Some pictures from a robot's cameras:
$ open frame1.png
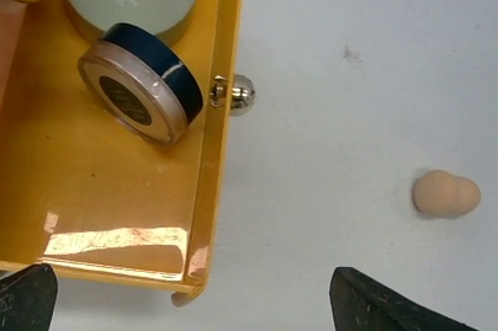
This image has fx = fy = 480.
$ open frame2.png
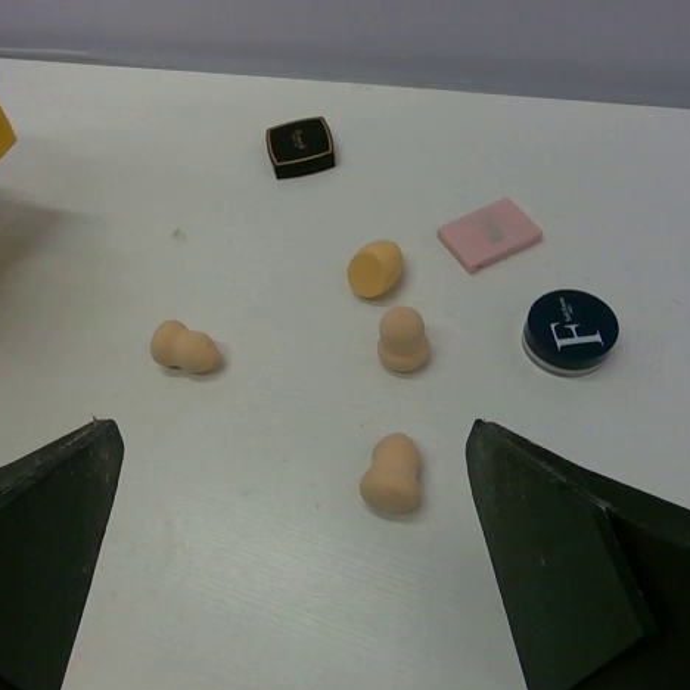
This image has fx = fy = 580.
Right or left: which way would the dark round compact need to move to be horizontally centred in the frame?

left

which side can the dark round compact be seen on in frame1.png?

left

